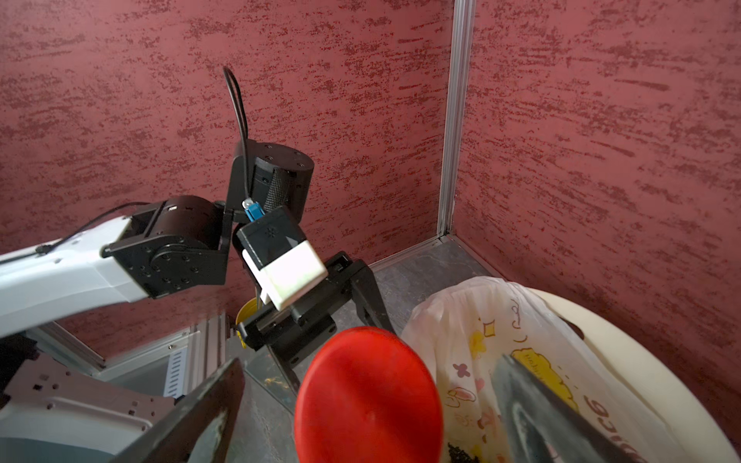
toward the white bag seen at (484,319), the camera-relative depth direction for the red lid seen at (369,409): farther
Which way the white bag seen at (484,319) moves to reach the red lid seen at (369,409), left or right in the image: left.
